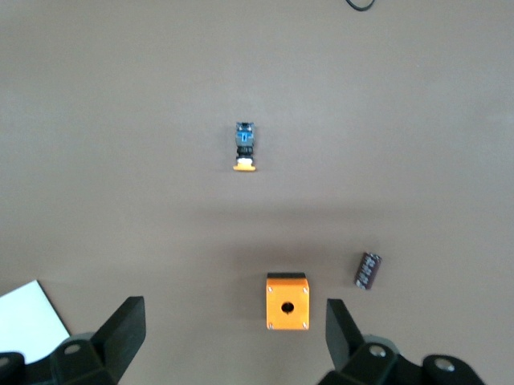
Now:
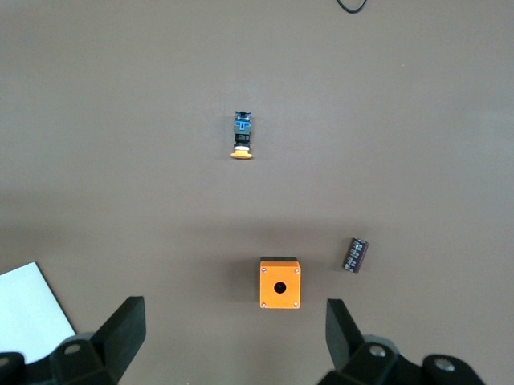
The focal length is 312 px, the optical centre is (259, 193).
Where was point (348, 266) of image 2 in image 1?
[360, 283]
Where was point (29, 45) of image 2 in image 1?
[22, 57]
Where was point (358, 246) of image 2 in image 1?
[370, 262]
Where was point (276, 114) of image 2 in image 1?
[281, 122]
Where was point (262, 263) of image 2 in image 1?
[268, 281]
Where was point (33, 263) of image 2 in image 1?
[34, 281]
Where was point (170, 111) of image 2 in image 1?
[169, 122]
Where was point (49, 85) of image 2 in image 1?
[44, 98]
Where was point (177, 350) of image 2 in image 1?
[183, 369]
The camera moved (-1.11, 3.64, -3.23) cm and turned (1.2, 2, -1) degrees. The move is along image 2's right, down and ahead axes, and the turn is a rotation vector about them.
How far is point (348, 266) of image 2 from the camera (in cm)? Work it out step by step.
Same point in image 1: (360, 283)
Lens distortion: small
Corrected for the turn = (360, 283) rotated by (-1.2, -2, 1) degrees = (347, 291)
Disparity in y = 291 − 266 = 25 px
Pixels from centre = 291 − 193 = 98 px
Depth = (focal length × move down − pixels from centre × move ahead) ÷ disparity = (312 × 3.64 − 98 × (-3.23)) ÷ 25 = (1135.68 − (-316.54)) ÷ 25 = 1452.22 ÷ 25 = 58.1 cm
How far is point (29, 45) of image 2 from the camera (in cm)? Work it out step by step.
Same point in image 1: (22, 57)
Lens distortion: small
Corrected for the turn = (22, 57) rotated by (-1.2, -2, 1) degrees = (9, 57)
Disparity in x = 9 − 29 = -20 px
Pixels from centre = 9 − 259 = -250 px
Depth = (focal length × move right − pixels from centre × move ahead) ÷ disparity = (312 × (-1.11) − (-250) × (-3.23)) ÷ (-20) = (-346.32 − 807.5) ÷ (-20) = -1153.82 ÷ (-20) = 57.7 cm
